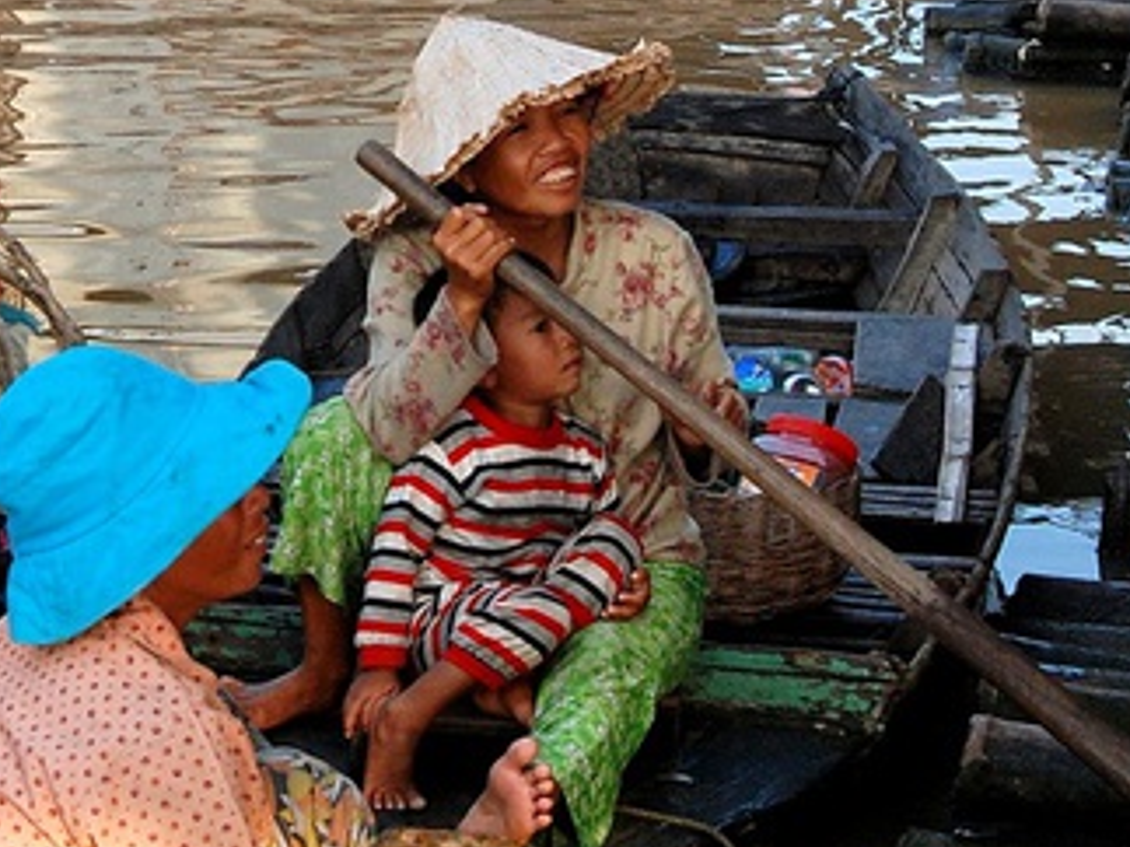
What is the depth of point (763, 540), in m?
5.484
